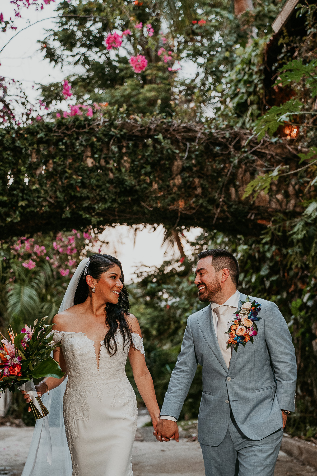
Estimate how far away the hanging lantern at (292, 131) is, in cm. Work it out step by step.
Endpoints: (283, 131), (298, 131)
Physical span ≈ 24.9 cm
Span in the image = 298 − 283 = 15 px
Focal length ≈ 430 px
Distance from the camera = focal length × physical span ÷ span in the image = 430 × 24.9 ÷ 15 = 713.8 cm
